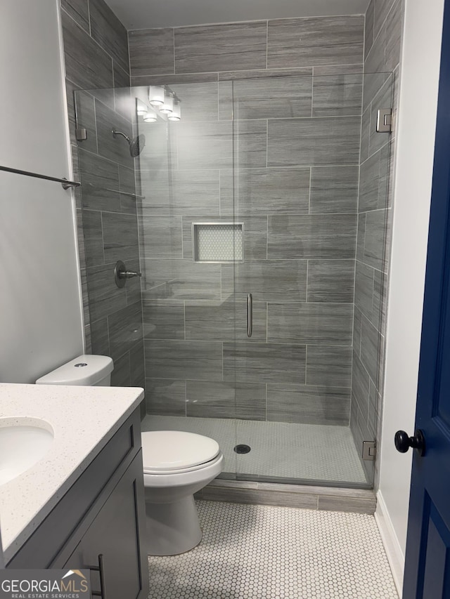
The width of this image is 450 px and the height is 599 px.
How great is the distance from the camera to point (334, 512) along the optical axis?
6.93 ft

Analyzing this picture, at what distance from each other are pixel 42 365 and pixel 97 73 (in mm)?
1613

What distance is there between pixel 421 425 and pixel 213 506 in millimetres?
1515

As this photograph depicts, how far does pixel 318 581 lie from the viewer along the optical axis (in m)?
1.68

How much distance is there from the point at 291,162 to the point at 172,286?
988 mm

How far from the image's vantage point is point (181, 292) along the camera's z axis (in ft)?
7.93

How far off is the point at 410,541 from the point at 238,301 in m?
1.52

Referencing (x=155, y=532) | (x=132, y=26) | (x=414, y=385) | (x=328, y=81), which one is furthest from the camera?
(x=132, y=26)

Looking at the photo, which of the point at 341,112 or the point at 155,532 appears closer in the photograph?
the point at 155,532

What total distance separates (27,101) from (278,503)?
2254 mm

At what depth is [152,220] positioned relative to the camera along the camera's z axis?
2.36 metres

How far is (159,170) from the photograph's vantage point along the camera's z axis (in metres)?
2.30

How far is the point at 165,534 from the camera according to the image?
1836 millimetres

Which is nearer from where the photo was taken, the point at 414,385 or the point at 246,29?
the point at 414,385

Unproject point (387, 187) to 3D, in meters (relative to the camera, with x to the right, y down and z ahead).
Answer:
(0.78, -0.54, 1.95)

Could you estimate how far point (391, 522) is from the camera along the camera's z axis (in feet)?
6.00

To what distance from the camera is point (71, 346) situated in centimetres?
204

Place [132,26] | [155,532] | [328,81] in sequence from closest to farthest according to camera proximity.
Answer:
[155,532], [328,81], [132,26]

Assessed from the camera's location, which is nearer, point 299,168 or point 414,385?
point 414,385

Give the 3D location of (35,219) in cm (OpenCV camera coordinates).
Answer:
(-81, -34, 174)

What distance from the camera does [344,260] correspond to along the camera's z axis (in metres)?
2.35

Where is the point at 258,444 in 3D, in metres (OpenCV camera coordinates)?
(0.20, 0.87, 2.43)

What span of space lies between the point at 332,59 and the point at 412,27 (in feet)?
3.49
